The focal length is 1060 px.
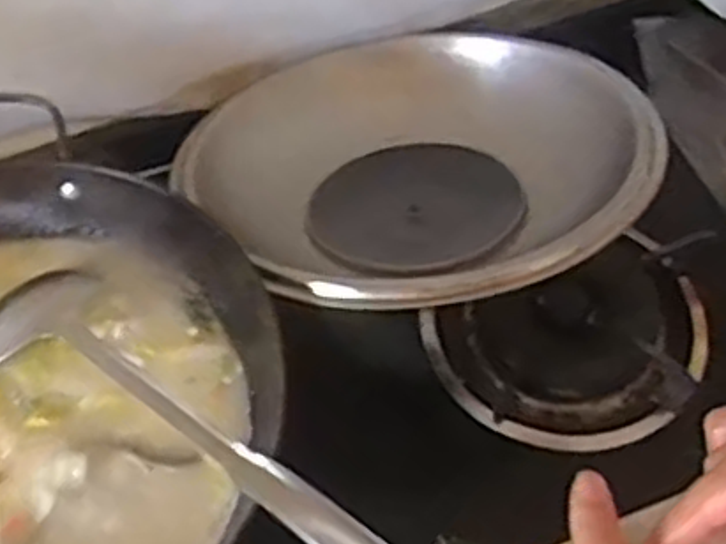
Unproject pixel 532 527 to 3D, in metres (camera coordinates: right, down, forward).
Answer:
(0.137, 0.207, 0.864)

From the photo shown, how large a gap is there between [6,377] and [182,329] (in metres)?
0.118

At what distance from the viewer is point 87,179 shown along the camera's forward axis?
69.8 cm

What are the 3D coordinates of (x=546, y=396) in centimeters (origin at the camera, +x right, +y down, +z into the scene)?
(13.3, 9.1, 78.2)

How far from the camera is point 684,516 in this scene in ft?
1.143

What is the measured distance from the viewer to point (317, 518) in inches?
21.75

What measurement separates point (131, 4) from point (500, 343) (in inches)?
14.62

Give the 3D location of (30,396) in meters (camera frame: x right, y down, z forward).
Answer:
(-0.213, 0.080, 0.665)

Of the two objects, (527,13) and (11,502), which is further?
(527,13)

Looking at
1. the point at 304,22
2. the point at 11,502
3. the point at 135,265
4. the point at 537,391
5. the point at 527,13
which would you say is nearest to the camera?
the point at 11,502

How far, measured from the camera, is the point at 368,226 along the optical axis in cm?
81.2

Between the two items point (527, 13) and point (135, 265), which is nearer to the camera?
point (135, 265)

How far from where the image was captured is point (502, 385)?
0.788 metres

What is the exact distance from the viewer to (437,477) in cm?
87.6

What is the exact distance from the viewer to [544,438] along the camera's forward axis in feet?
2.513

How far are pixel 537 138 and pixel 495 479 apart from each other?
27.7cm

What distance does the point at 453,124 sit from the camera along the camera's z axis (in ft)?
2.758

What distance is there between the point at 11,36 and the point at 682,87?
55.8 cm

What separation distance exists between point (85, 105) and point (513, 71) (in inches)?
13.31

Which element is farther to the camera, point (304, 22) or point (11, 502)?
point (304, 22)

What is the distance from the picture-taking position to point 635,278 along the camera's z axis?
0.798 m

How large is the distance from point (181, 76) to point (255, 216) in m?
0.147

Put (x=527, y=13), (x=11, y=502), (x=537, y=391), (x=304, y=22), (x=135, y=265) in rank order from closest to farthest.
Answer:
(x=11, y=502) → (x=135, y=265) → (x=537, y=391) → (x=304, y=22) → (x=527, y=13)
